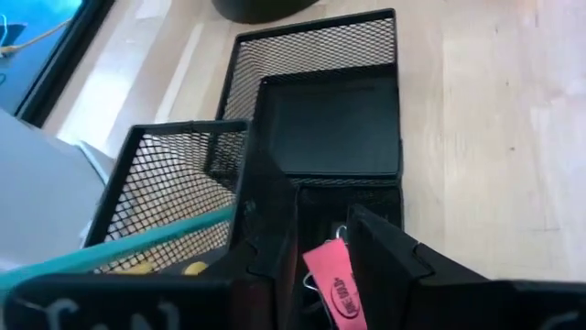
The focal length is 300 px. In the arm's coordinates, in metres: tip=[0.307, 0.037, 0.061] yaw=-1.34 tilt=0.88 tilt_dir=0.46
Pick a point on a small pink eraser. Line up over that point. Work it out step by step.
Small pink eraser: pixel (326, 259)
Spot straight below the gripper: (346, 256)
Gap right in the image ≈ -0.005 m
Gap up in the image ≈ -0.009 m
Image right, in the arm's axes = (cos(yaw), sin(yaw)) = (cos(-1.34), sin(-1.34)) = (0.229, -0.973)
Image up, in the arm's axes = (-sin(yaw), cos(yaw)) = (0.973, 0.229)
Move = gap right × image right + gap up × image up = -0.005 × (0.229, -0.973) + (-0.009) × (0.973, 0.229) = (-0.010, 0.003) m
Goal = tip + move = (0.307, 0.037) + (-0.010, 0.003) = (0.297, 0.040) m
Length of the move = √((-0.010)² + 0.003²) = 0.010 m
Lined up before moving (within 0.02 m)? 0.010 < 0.02, so yes
